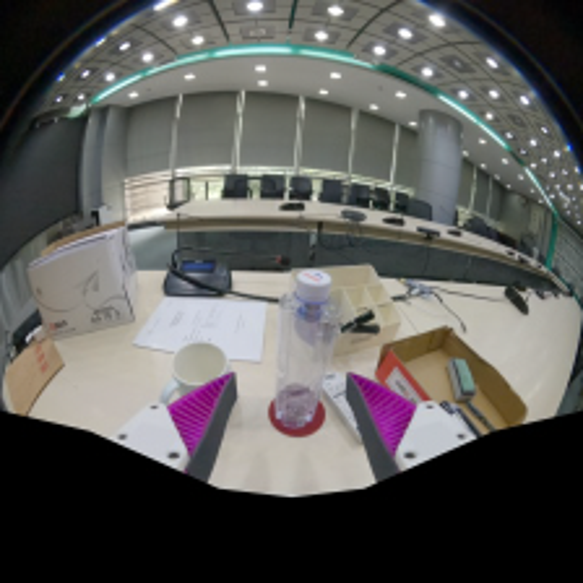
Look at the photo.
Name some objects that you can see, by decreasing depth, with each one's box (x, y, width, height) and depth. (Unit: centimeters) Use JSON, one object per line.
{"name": "beige compartment organizer", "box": [318, 265, 83, 92], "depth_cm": 50.6}
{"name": "white paper sheet", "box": [133, 297, 135, 65], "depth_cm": 49.7}
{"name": "white remote control", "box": [323, 372, 39, 70], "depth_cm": 34.8}
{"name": "green eraser", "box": [453, 359, 23, 37], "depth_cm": 32.0}
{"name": "white mug", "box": [159, 344, 73, 59], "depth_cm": 31.6}
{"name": "red round coaster", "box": [268, 401, 57, 36], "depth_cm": 31.3}
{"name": "clear plastic bottle", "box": [276, 271, 62, 158], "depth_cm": 19.8}

